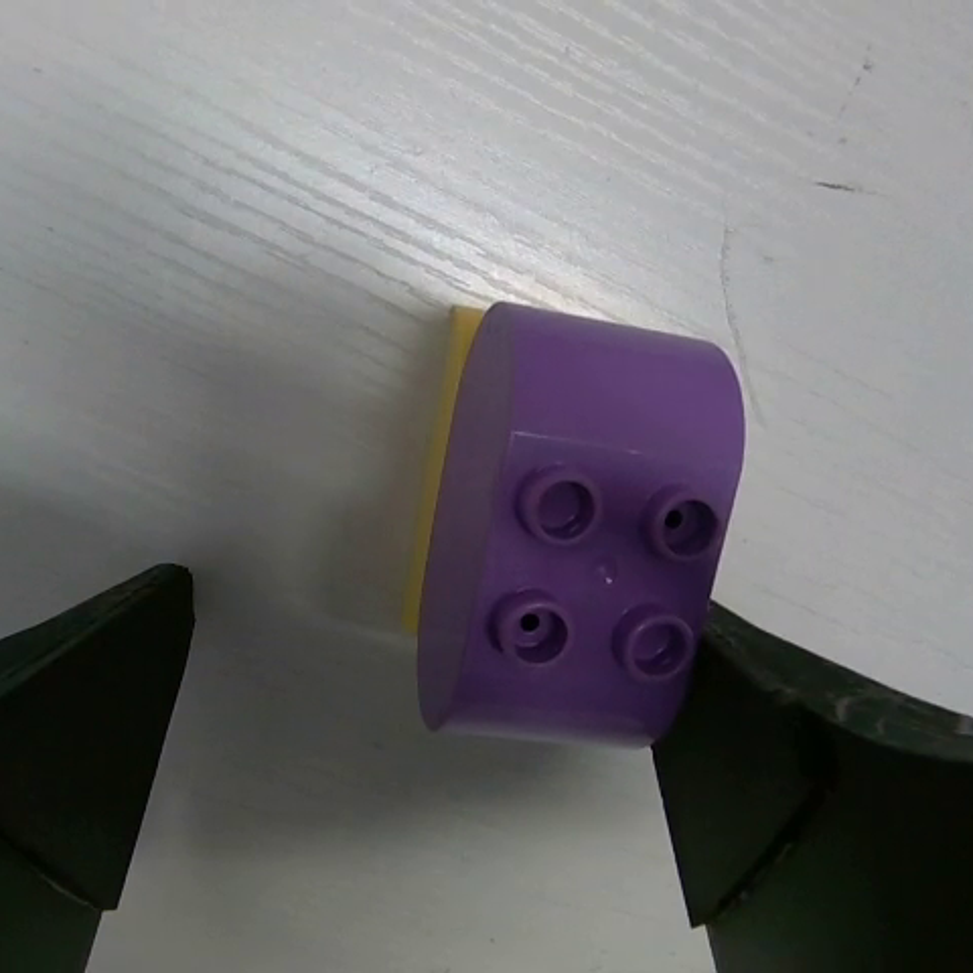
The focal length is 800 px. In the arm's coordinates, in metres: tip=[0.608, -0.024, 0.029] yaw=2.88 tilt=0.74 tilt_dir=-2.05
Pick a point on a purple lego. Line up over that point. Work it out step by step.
Purple lego: at (596, 434)
Where the gripper would land: (406, 583)
Error right in the image ≈ 0.017 m
Error up in the image ≈ 0.032 m
Image right, in the arm's axes = (cos(yaw), sin(yaw)) = (cos(2.88), sin(2.88)) = (-0.966, 0.259)
Image up, in the arm's axes = (-sin(yaw), cos(yaw)) = (-0.259, -0.966)
Move = error right × image right + error up × image up = 0.017 × (-0.966, 0.259) + 0.032 × (-0.259, -0.966) = (-0.025, -0.027) m
New position = tip + move = (0.608, -0.024) + (-0.025, -0.027) = (0.583, -0.051) m
Distance to move = √((-0.025)² + (-0.027)²) = 0.037 m
Lined up to begin with (within 0.02 m)? 0.037 ≥ 0.02, so no
